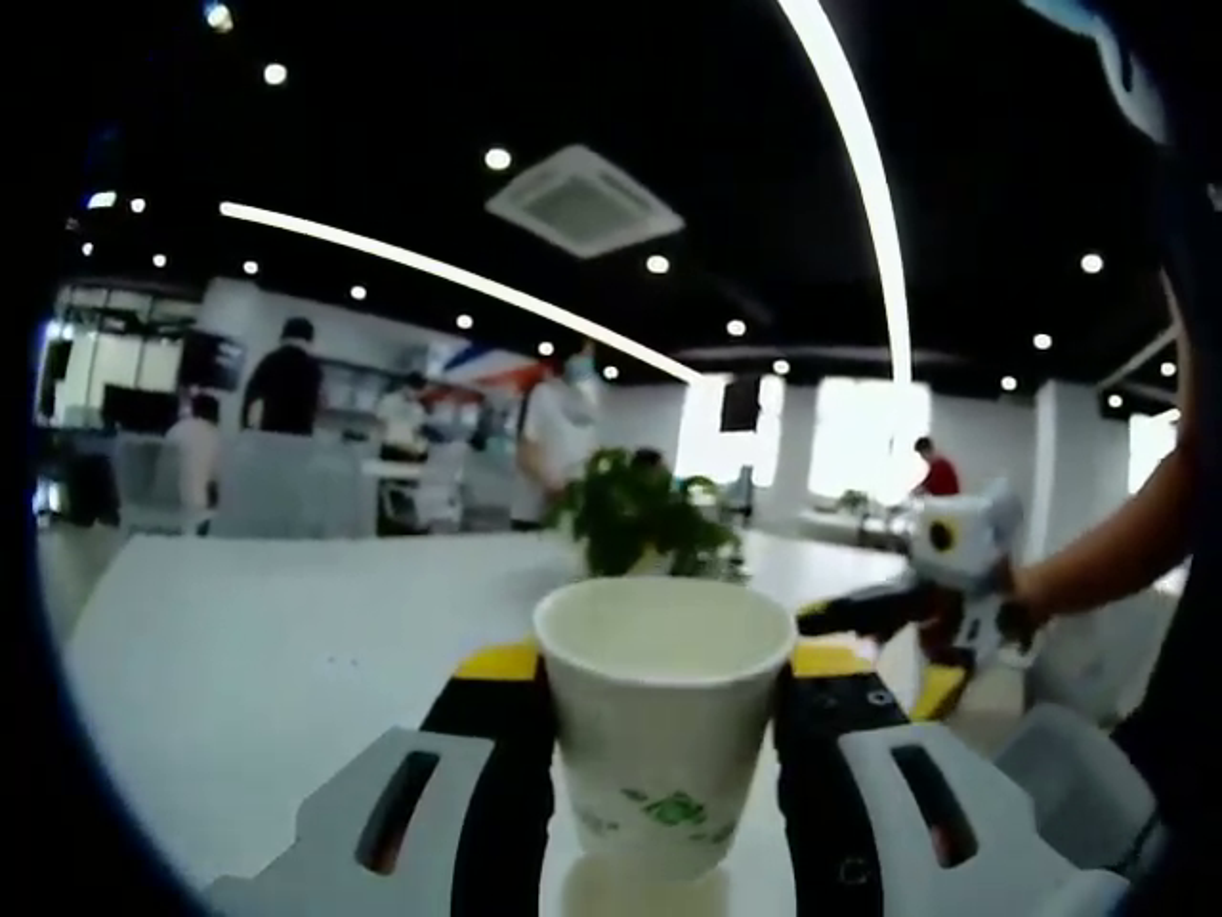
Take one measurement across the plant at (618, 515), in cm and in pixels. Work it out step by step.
Real span ≈ 33.1 cm
Edges: (562, 496), (721, 551)
Apparent span = √((721 - 562)² + (551 - 496)²) = 168 px
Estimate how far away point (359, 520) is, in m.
0.90
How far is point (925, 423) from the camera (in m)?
4.49
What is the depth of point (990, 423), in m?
3.90
